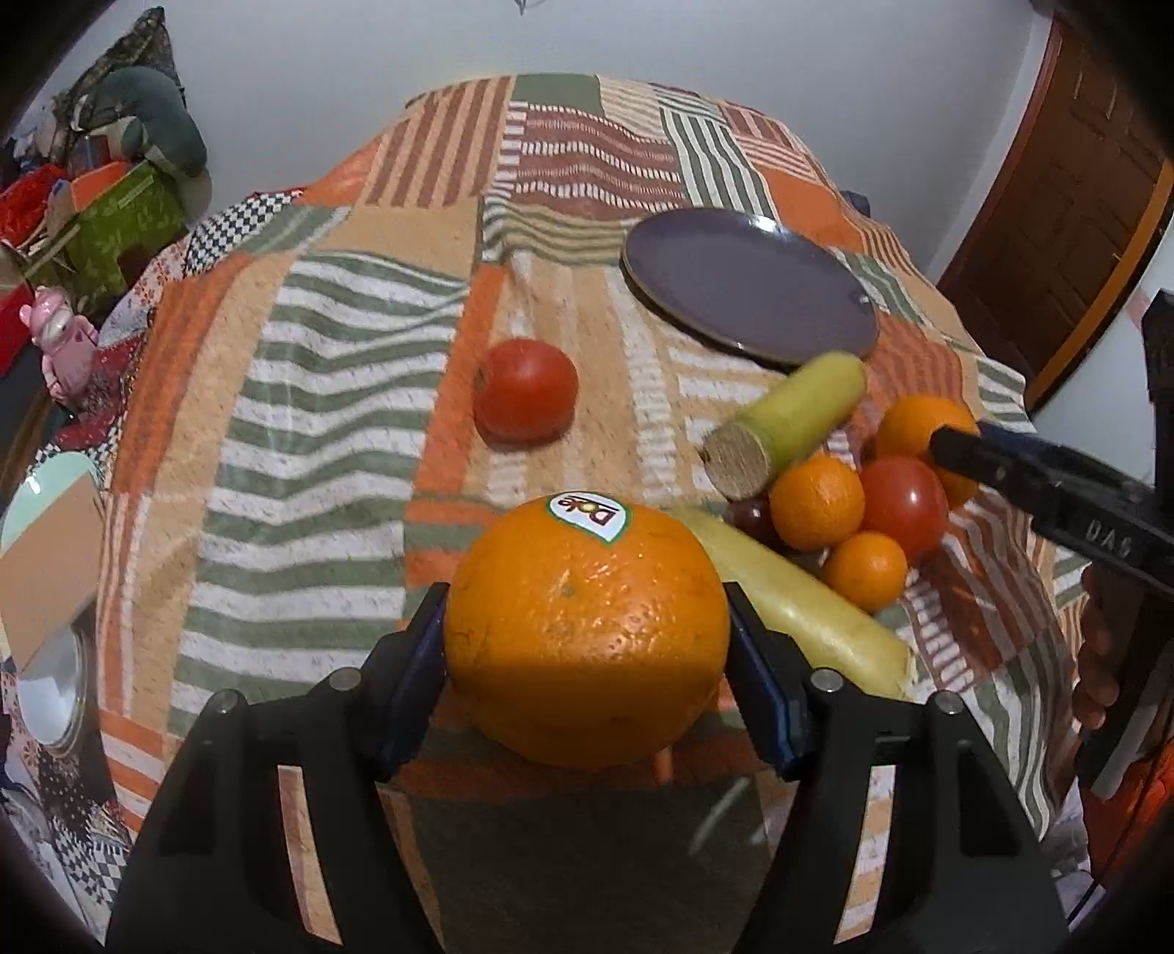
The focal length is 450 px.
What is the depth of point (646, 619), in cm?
8.2
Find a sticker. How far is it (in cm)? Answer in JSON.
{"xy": [591, 516], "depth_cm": 9.7}
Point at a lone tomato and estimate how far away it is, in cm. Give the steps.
Pixel: (524, 390)
Edges: (520, 449), (531, 339)
Span in pixels = √((531 − 520)² + (449 − 339)²) = 111 px
Real span ≈ 4.7 cm
Depth = focal length × real span / span in pixels = 450 × 4.7 / 111 = 19.1 cm
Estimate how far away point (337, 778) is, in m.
0.048
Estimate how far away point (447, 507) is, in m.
0.163
